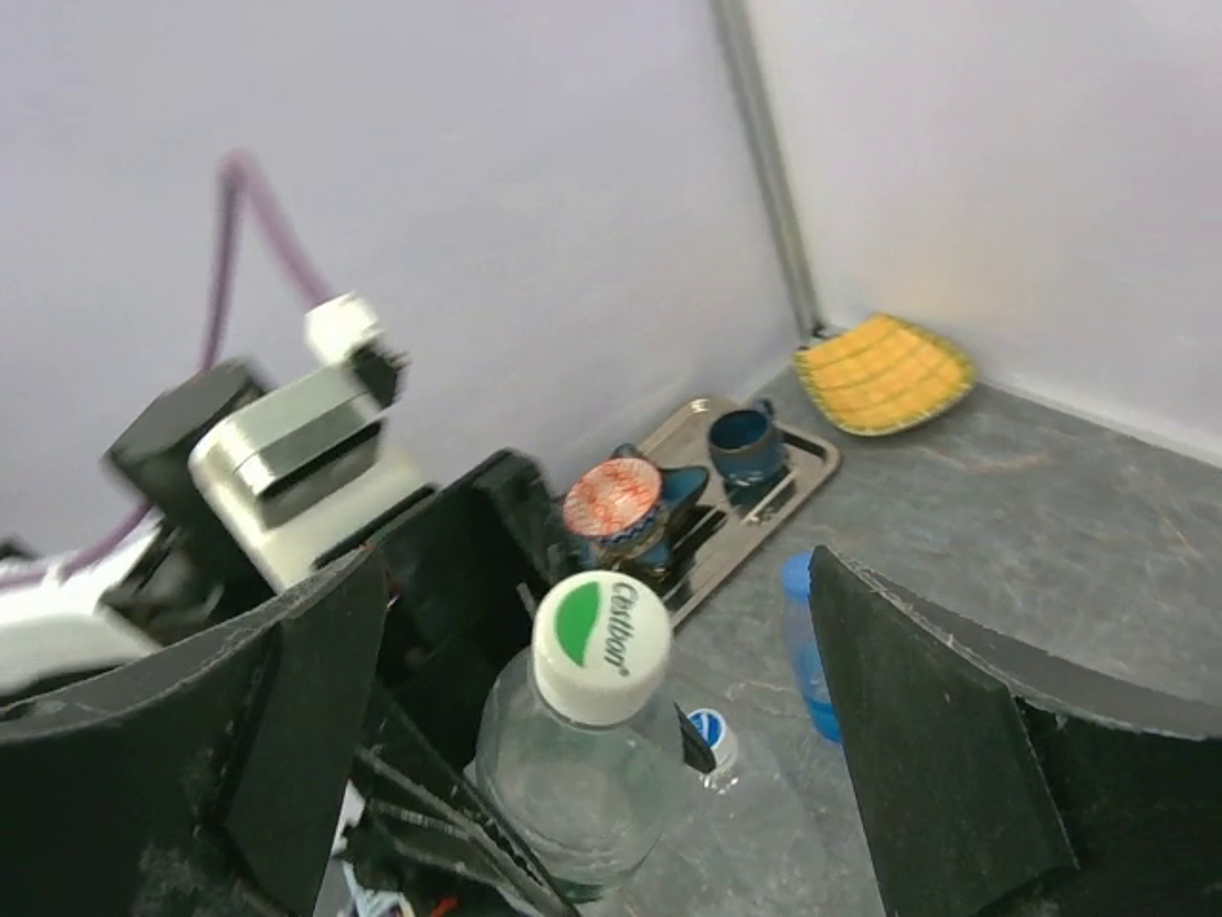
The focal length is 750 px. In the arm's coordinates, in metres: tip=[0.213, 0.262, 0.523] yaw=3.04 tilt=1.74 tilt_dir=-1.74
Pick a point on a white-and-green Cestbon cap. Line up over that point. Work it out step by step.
White-and-green Cestbon cap: pixel (600, 644)
Spot straight below the gripper: (656, 658)
Offset right in the picture: about -0.011 m
Offset up in the picture: about 0.003 m
Picture right, in the arm's axes = (cos(yaw), sin(yaw)) = (cos(3.04), sin(3.04)) = (-0.995, 0.101)
Picture up, in the arm's axes = (-sin(yaw), cos(yaw)) = (-0.101, -0.995)
Move = offset right * picture right + offset up * picture up = -0.011 * (-0.995, 0.101) + 0.003 * (-0.101, -0.995) = (0.011, -0.004) m
New position = tip + move = (0.213, 0.262) + (0.011, -0.004) = (0.224, 0.258) m
Distance to move = sqrt(0.011^2 + (-0.004)^2) = 0.012 m
Already lined up (within 0.02 m)? 0.012 < 0.02, so yes
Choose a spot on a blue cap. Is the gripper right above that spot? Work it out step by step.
Blue cap: pixel (795, 572)
Spot straight below the gripper: (656, 658)
Offset right in the picture: about 0.018 m
Offset up in the picture: about 0.226 m
Picture right, in the arm's axes = (cos(yaw), sin(yaw)) = (cos(3.04), sin(3.04)) = (-0.995, 0.101)
Picture up, in the arm's axes = (-sin(yaw), cos(yaw)) = (-0.101, -0.995)
Move = offset right * picture right + offset up * picture up = 0.018 * (-0.995, 0.101) + 0.226 * (-0.101, -0.995) = (-0.041, -0.223) m
New position = tip + move = (0.213, 0.262) + (-0.041, -0.223) = (0.172, 0.039) m
Distance to move = sqrt((-0.041)^2 + (-0.223)^2) = 0.227 m
Lined up (within 0.02 m)? 0.227 >= 0.02, so no
